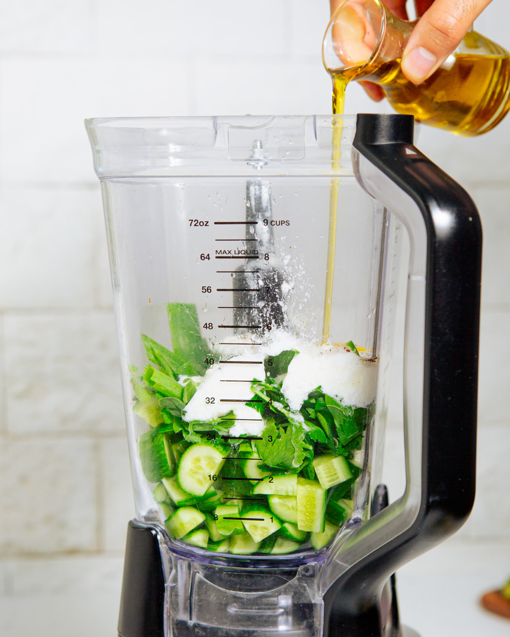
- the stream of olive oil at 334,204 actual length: 0.14 m
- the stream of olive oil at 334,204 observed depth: 0.49 m
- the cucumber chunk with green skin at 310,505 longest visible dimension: 0.03 m
